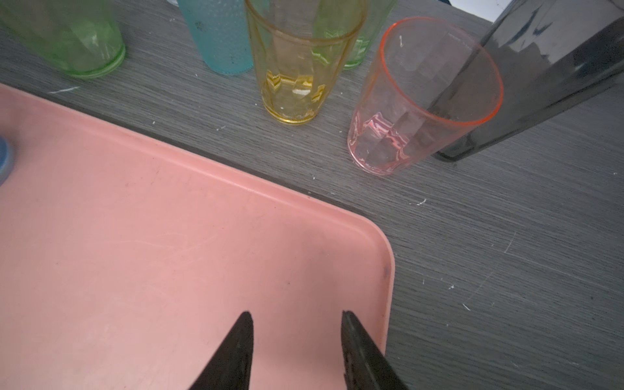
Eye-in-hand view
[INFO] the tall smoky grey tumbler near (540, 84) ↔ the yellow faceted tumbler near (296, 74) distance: 15.7 centimetres
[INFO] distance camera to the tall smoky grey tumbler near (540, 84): 13.8 centimetres
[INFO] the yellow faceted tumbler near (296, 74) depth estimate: 15.7 centimetres
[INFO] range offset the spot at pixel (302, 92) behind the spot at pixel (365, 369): 11.3 centimetres
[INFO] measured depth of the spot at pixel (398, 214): 20.1 centimetres
